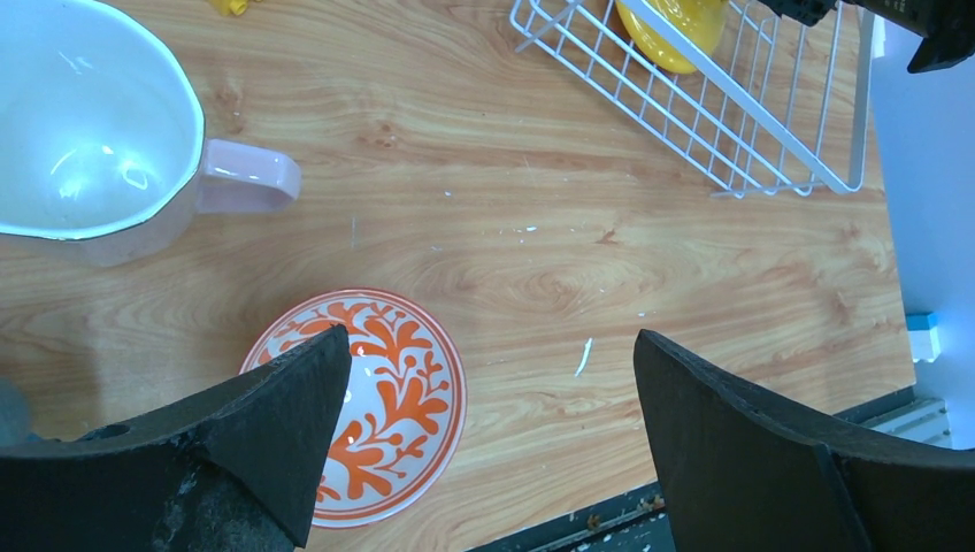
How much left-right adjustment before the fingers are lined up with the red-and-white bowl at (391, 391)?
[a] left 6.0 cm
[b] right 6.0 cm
[a]
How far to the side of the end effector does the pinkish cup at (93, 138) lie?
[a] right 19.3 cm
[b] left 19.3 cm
[b]
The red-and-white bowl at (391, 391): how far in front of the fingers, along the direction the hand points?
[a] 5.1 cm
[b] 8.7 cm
[a]
